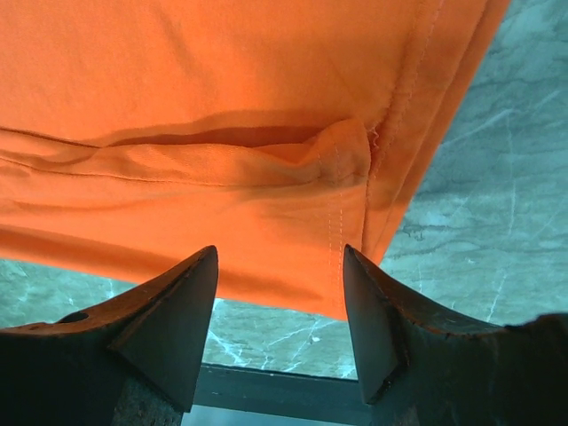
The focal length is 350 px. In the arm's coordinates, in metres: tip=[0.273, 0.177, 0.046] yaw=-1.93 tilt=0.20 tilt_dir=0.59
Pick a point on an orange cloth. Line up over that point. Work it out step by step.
Orange cloth: pixel (267, 130)
Where the gripper would land: (289, 213)
Gap right in the image: about -0.010 m
Gap up in the image: about 0.041 m
Image right, in the arm's axes = (cos(yaw), sin(yaw)) = (cos(-1.93), sin(-1.93)) = (-0.352, -0.936)
Image up, in the arm's axes = (-sin(yaw), cos(yaw)) = (0.936, -0.352)
Move = gap right * image right + gap up * image up = -0.010 * (-0.352, -0.936) + 0.041 * (0.936, -0.352) = (0.042, -0.005) m
Goal = tip + move = (0.273, 0.177) + (0.042, -0.005) = (0.315, 0.172) m
Length of the move = sqrt(0.042^2 + (-0.005)^2) = 0.042 m
Already lined up (within 0.02 m)? 0.042 >= 0.02, so no
